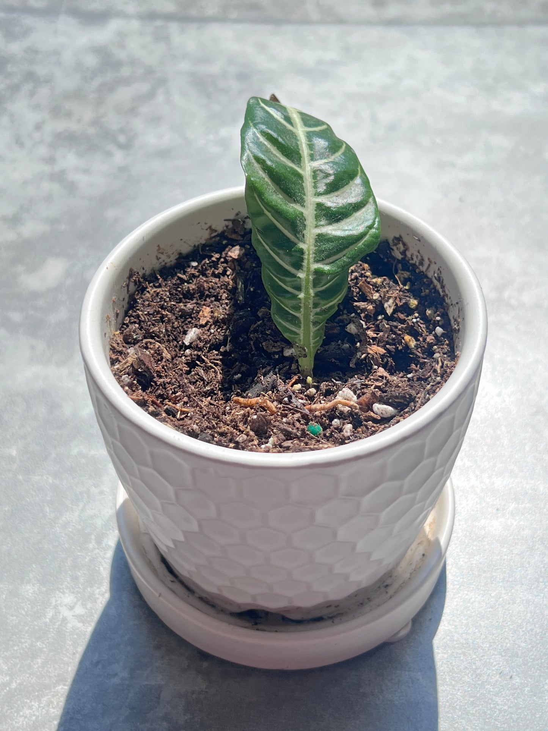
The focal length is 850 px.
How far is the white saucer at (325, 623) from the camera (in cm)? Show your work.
Opposite edges: (117, 530), (453, 526)
True size ≈ 12.3 cm
Size in pixels = √((453 - 117)² + (530 - 526)²) = 336 px
Depth = focal length × true size / size in pixels = 850 × 12.3 / 336 = 31.1 cm
